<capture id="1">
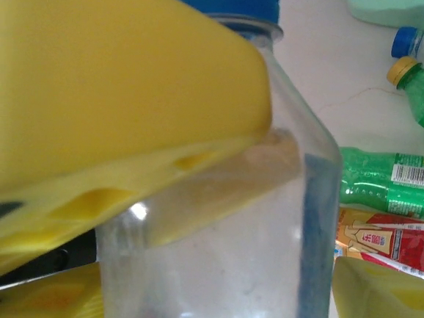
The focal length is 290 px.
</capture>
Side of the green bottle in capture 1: right.
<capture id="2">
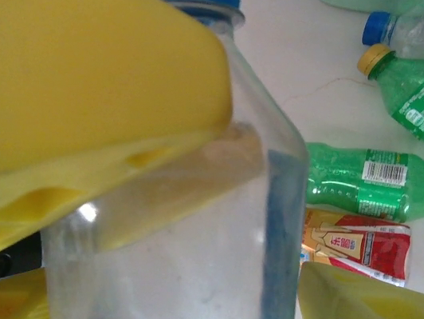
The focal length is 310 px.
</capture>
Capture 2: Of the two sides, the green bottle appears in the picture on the right.
